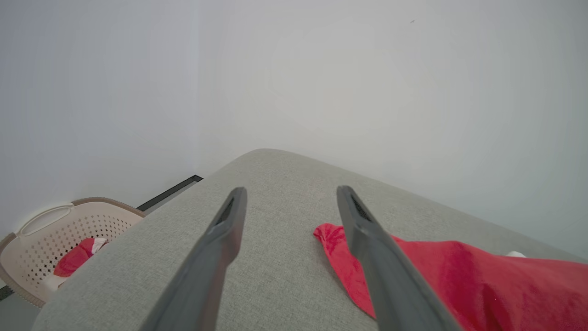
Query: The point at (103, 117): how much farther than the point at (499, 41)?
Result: 7.0 centimetres
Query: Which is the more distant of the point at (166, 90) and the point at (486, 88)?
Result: the point at (166, 90)
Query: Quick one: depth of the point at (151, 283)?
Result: 22.7 centimetres
